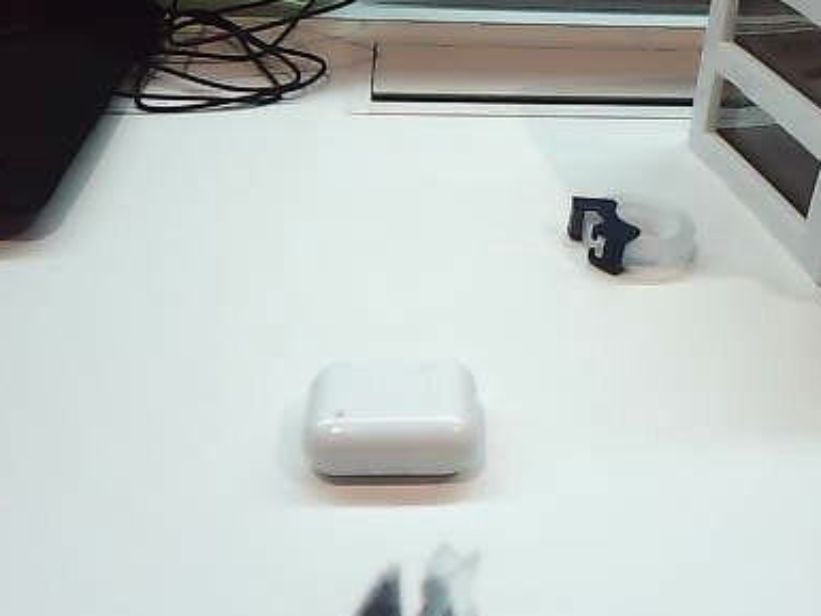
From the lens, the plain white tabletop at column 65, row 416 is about 32.5 cm away.
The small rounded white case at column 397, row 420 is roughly 3.9 cm across.
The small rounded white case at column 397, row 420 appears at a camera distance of 30.3 cm.
